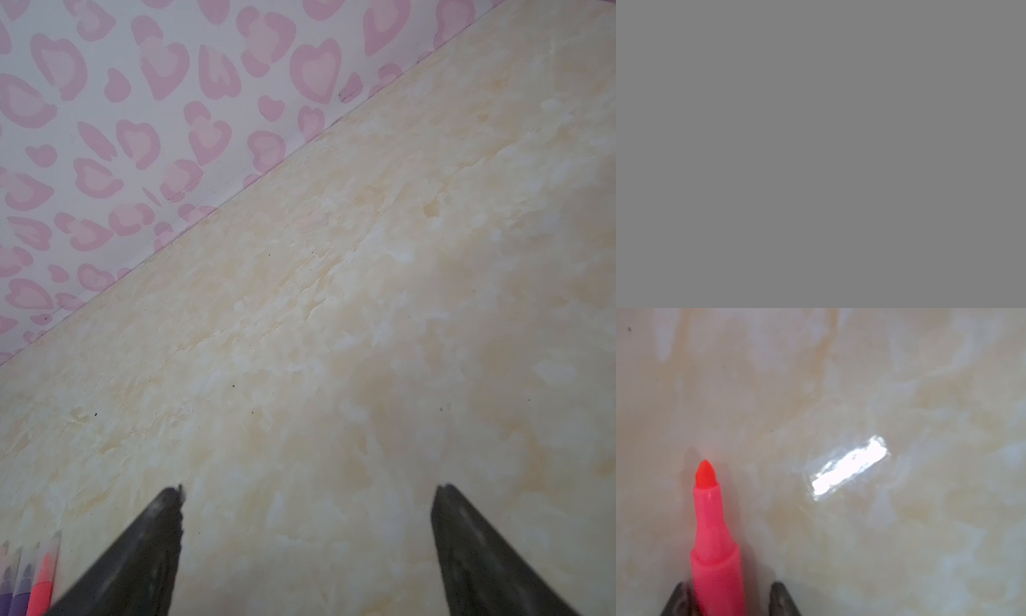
1. I'm trying to figure out if the spot at [937, 558] or the pink-red pen at [714, 571] is closer to the camera. Which?
The pink-red pen at [714, 571].
2. Distance of the spot at [730, 596] from camera < 0.035m?
No.
3. Find the distance between the spot at [737, 487] and the camera. Report lengths in m.
0.086m.
4. Depth to the spot at [973, 365], please. Report lengths in m.
0.096m.
5. Depth of the spot at [883, 338] from the viewer? Report lengths in m.
0.087m.
6. What's the distance to the spot at [673, 582] from the camera position? Report lengths in m.
0.088m.
7. I'd like the distance from the camera to the spot at [776, 512]. Report lengths in m.
0.091m.
